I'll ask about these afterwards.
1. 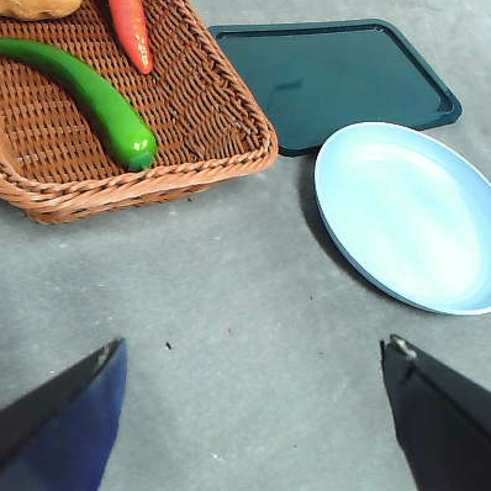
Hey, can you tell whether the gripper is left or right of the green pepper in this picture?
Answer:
right
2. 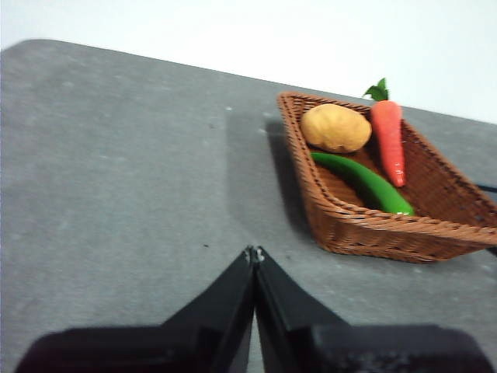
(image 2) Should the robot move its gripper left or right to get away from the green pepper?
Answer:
left
